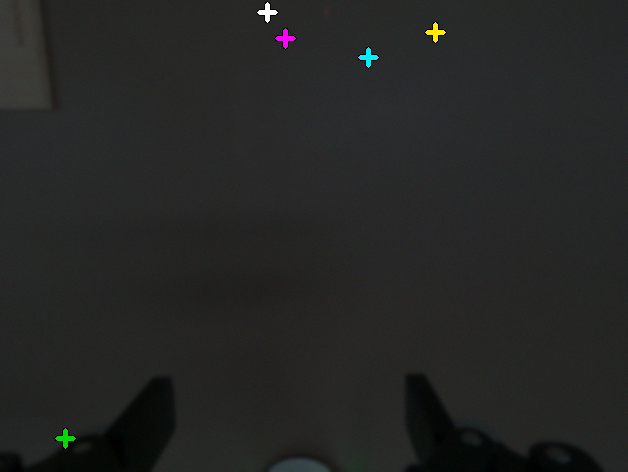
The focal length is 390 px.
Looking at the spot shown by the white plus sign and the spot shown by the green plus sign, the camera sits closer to the spot shown by the white plus sign.
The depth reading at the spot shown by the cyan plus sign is 58 centimetres.
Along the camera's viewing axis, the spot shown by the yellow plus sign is 57 centimetres out.
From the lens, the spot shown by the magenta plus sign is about 57 centimetres away.
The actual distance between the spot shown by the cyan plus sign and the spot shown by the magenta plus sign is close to 12 centimetres.
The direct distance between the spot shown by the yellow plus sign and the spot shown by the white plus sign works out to 24 centimetres.
